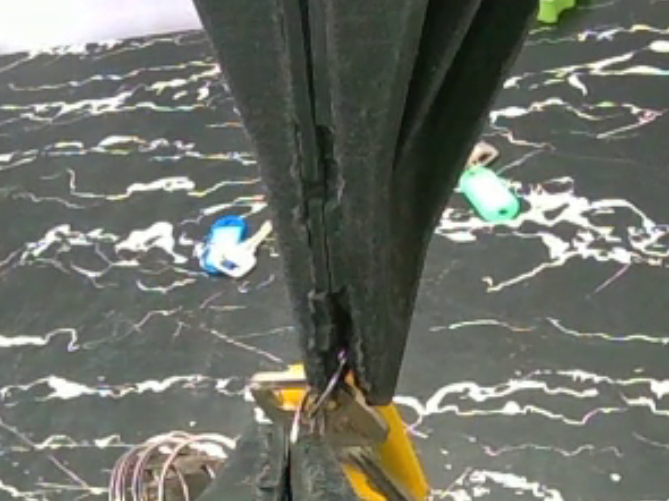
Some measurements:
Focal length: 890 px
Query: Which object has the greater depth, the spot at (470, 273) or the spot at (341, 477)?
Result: The spot at (470, 273).
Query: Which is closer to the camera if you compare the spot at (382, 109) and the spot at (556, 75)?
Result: The spot at (382, 109).
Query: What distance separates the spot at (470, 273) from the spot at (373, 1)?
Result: Roughly 39.6 centimetres.
